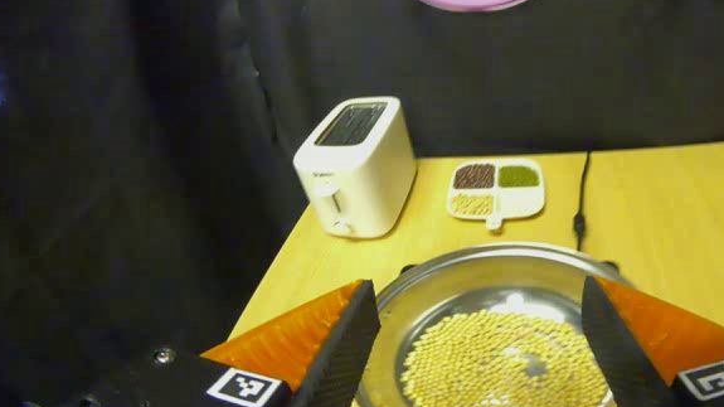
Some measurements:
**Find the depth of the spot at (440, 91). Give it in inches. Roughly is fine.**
20 in.

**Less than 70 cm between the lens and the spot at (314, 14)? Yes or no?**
Yes.

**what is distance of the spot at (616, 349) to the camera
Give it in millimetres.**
92 mm.

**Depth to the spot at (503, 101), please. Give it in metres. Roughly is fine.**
0.49 m.

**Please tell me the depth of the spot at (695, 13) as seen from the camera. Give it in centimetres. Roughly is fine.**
30 cm.

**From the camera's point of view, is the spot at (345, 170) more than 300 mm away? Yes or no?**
Yes.

